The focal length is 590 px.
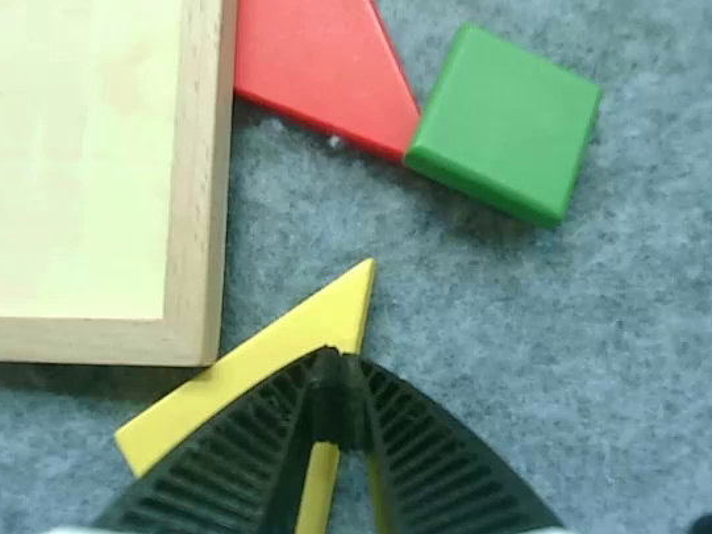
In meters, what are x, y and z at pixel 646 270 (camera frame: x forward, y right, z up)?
(0.129, 0.064, -0.001)

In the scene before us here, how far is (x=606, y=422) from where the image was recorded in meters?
0.127

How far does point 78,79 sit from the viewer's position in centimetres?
14.4

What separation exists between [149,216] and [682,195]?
0.395 feet

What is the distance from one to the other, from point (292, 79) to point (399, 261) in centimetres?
4.9

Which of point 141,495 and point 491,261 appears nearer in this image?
point 141,495

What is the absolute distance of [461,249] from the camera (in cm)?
13.5

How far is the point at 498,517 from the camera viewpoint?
8.2 centimetres

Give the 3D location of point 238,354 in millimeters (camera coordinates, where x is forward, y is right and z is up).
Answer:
(129, -25, -19)

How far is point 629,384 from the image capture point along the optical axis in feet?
0.418

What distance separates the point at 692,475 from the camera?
0.123 metres

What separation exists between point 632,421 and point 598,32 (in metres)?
0.088

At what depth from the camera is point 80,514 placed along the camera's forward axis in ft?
0.457

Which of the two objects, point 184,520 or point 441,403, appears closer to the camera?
point 184,520

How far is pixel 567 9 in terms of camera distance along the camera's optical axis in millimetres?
136

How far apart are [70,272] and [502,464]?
0.104m

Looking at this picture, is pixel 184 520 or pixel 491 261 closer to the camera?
pixel 184 520
